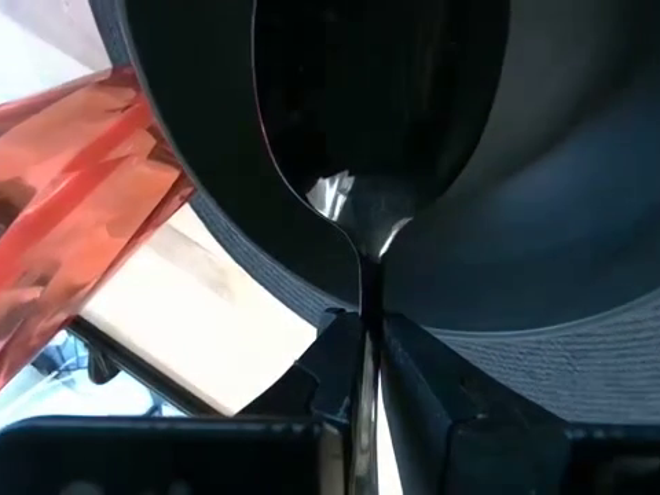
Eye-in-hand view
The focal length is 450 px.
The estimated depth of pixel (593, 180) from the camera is 0.16 m.
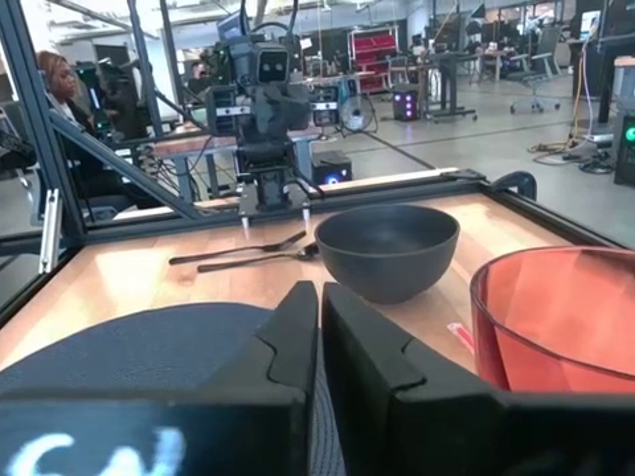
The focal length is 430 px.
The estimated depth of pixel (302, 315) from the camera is 0.08 m.
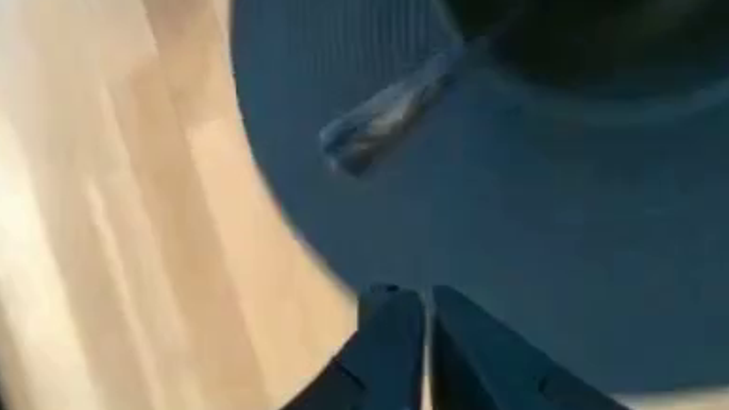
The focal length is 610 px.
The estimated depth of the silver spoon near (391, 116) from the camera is 0.32 m.
